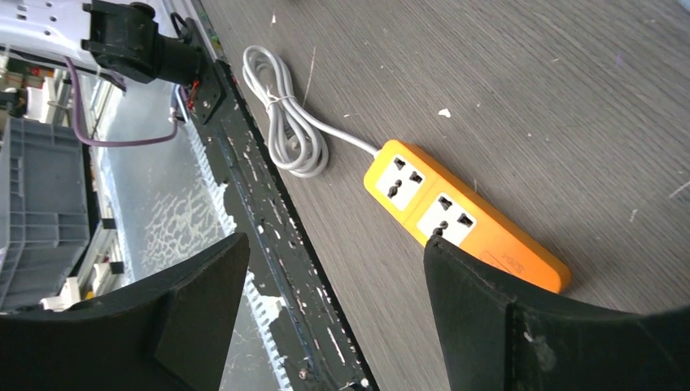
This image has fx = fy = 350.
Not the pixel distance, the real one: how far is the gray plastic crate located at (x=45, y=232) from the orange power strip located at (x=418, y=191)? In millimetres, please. 1039 mm.
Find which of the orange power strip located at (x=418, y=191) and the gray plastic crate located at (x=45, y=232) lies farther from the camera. The gray plastic crate.
